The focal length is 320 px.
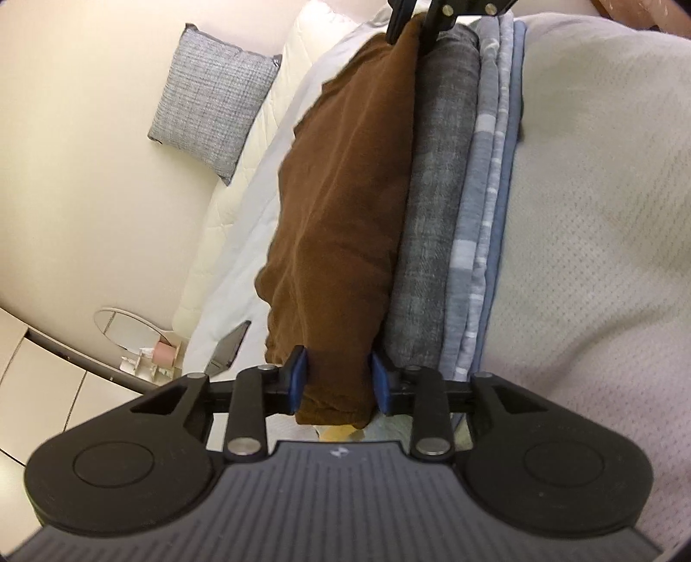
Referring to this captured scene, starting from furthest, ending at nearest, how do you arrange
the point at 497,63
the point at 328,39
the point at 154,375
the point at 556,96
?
1. the point at 154,375
2. the point at 328,39
3. the point at 497,63
4. the point at 556,96

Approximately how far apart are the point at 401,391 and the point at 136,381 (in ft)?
7.505

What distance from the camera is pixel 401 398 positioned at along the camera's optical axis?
0.310ft

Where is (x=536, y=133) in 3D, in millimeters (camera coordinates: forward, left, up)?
(130, -99, 73)

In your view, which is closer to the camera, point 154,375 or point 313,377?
point 313,377

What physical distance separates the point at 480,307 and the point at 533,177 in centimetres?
6.7

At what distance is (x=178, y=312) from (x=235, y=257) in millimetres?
795

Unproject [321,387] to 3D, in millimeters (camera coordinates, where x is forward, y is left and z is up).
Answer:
(136, 9, -49)

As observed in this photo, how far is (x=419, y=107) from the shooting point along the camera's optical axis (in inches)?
5.97

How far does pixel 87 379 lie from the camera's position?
5.211 ft

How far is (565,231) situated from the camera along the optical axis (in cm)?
10.9

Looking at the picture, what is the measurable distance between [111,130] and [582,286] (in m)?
1.385

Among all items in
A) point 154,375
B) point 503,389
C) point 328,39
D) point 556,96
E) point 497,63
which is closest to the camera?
point 503,389

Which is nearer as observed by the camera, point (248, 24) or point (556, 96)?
point (556, 96)

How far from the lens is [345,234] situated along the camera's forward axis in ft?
0.447

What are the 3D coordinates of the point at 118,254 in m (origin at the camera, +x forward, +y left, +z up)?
(1.251, 1.056, 0.107)

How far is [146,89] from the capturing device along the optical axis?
0.834 m

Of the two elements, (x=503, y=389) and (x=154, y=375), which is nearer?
(x=503, y=389)

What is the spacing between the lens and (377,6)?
73.4 centimetres

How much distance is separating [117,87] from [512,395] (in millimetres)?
1346

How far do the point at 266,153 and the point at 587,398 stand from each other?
83.1 centimetres

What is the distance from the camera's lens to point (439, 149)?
0.143 meters

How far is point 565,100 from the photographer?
115 millimetres
